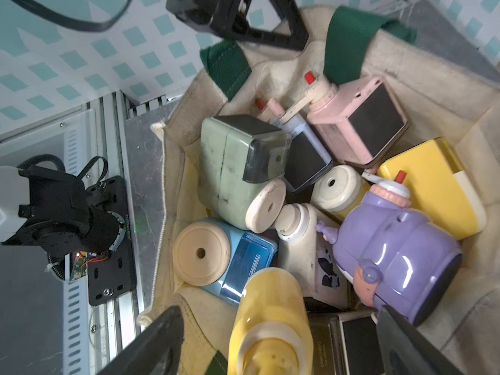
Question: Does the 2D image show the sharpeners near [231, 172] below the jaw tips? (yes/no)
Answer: No.

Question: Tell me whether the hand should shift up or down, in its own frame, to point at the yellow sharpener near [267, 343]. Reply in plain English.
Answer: In the gripper's own frame, pointing straight at the yellow sharpener near [267, 343] requires the gripper to move down.

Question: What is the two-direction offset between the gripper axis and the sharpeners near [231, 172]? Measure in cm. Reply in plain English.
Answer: The alignment correction needed for the sharpeners near [231, 172] in the tool frame is 3.9 cm to the left and 2.3 cm up.

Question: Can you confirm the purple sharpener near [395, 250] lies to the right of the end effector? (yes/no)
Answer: Yes

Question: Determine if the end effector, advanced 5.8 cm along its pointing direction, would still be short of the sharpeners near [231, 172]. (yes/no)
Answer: Yes

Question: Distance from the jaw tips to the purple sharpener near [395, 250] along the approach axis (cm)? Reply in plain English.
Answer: To be level with the purple sharpener near [395, 250], the gripper must still advance 5.6 cm.

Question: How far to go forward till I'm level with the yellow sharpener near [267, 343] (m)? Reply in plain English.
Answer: To be level with the yellow sharpener near [267, 343], the gripper must still advance 0.007 m.

